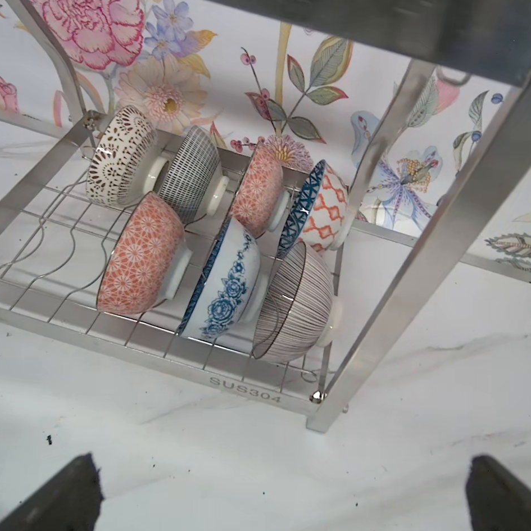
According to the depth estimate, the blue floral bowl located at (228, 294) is 0.313 m from the camera.
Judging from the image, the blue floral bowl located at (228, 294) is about 0.093 m long.
